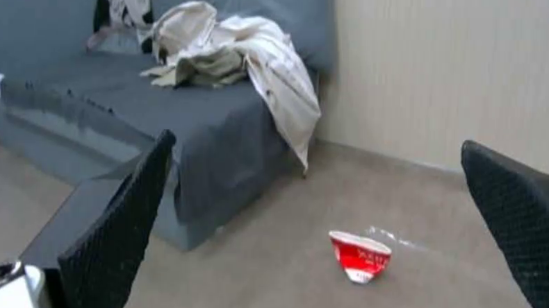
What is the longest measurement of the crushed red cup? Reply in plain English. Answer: 5.0 inches end to end.
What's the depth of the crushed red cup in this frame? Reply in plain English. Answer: It's 33.2 inches away.
